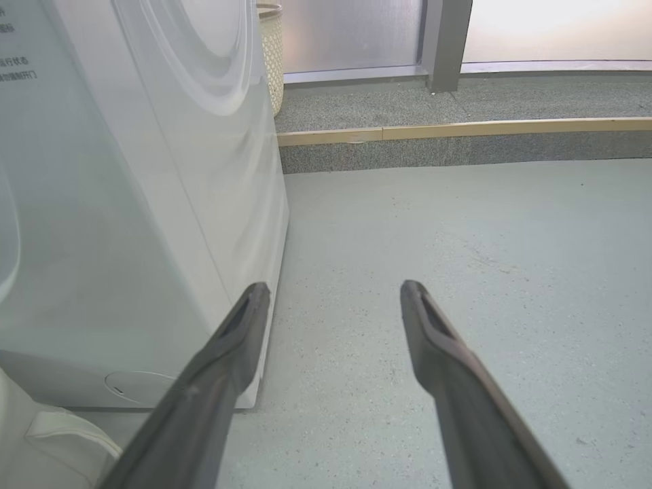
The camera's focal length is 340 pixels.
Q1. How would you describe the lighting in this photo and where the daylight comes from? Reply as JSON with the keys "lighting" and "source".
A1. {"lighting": "bright", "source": "windows at the top"}

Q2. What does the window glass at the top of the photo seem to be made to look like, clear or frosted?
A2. Frosted glass

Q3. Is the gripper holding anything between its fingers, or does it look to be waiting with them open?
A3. Waiting with open, empty fingers

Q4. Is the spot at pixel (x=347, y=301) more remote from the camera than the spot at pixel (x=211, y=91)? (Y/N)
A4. Y.

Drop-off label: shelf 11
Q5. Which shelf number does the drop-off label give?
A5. The label gives shelf 11.

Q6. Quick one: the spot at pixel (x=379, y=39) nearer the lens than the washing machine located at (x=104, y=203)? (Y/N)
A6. N.

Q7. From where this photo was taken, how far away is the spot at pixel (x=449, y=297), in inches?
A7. 21.3 in.

